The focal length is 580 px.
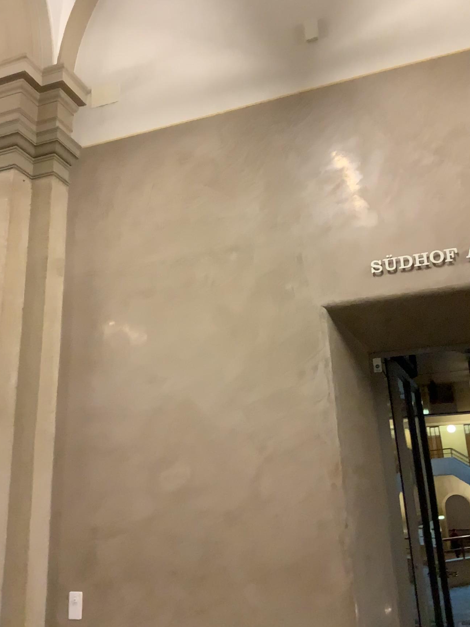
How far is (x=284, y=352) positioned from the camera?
133 inches

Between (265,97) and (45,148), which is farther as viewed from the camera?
(45,148)

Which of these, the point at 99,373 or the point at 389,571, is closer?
the point at 389,571

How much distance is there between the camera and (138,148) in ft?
13.6

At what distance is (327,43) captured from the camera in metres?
3.80

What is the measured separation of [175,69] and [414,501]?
11.5ft

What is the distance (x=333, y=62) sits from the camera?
375 cm

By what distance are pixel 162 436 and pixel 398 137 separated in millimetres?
2298

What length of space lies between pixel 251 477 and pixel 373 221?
64.0 inches

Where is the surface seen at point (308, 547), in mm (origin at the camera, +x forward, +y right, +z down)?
(3038, 383, 1213)

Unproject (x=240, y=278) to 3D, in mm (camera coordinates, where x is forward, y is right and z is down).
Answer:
(3584, 37, -215)

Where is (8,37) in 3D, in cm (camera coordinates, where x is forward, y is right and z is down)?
(426, -170, -206)

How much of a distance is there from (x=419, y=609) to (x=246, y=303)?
2308mm

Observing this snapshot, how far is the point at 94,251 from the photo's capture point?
4.00 metres

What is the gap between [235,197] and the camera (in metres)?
3.75

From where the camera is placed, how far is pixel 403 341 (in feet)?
12.1

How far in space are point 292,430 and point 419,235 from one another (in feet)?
4.33

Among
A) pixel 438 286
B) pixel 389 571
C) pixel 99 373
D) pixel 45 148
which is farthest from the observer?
pixel 45 148

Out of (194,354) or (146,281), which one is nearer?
(194,354)

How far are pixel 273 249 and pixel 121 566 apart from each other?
206cm

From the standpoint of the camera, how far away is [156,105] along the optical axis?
4168 mm

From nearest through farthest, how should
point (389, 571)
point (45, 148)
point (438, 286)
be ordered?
1. point (438, 286)
2. point (389, 571)
3. point (45, 148)

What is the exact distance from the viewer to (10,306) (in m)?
3.75
